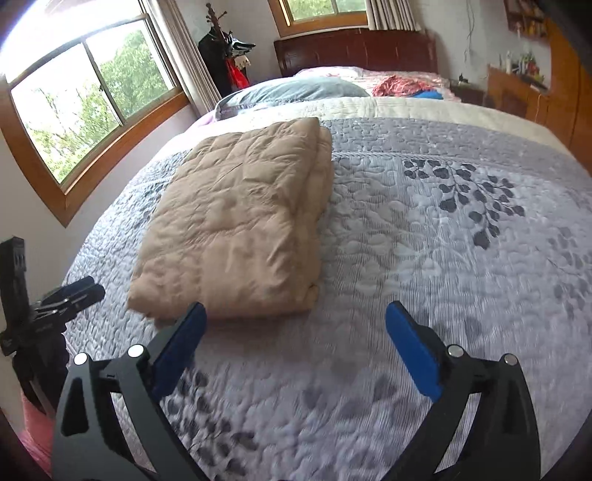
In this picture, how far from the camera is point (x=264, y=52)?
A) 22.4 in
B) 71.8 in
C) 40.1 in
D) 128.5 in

B)

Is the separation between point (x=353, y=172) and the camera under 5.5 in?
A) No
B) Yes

A)

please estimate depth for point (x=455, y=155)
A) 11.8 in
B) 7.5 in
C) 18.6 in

A)

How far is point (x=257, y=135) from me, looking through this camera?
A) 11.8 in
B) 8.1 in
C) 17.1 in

A)

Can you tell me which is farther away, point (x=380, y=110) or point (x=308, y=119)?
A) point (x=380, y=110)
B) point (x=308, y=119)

A)

